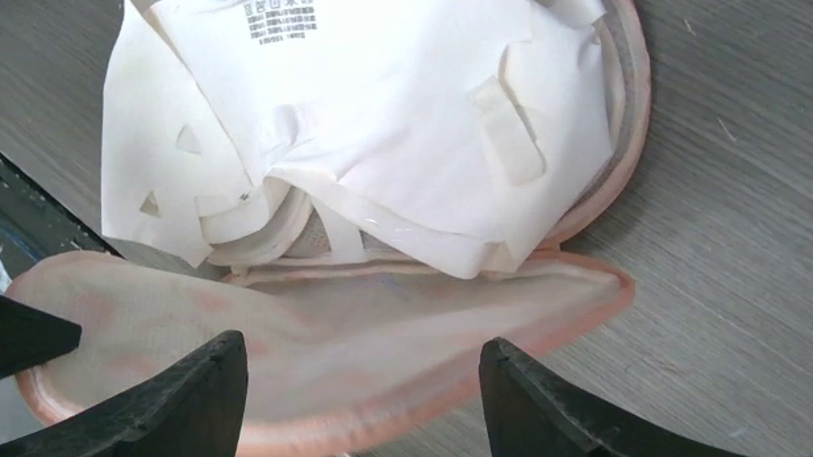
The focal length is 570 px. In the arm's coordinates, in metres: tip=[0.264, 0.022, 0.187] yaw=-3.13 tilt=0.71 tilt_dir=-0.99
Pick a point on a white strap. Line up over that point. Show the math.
White strap: pixel (513, 146)
Spot straight below the gripper: (491, 240)
Gap right in the image ≈ 0.009 m
Gap up in the image ≈ 0.044 m
Image right, in the arm's axes = (cos(yaw), sin(yaw)) = (cos(-3.13), sin(-3.13)) = (-1.000, -0.012)
Image up, in the arm's axes = (-sin(yaw), cos(yaw)) = (0.012, -1.000)
Move = gap right × image right + gap up × image up = 0.009 × (-1.000, -0.012) + 0.044 × (0.012, -1.000) = (-0.008, -0.044) m
Goal = tip + move = (0.264, 0.022) + (-0.008, -0.044) = (0.256, -0.022) m
Length of the move = √((-0.008)² + (-0.044)²) = 0.045 m
Lined up to begin with (within 0.02 m)? 0.045 ≥ 0.02, so no
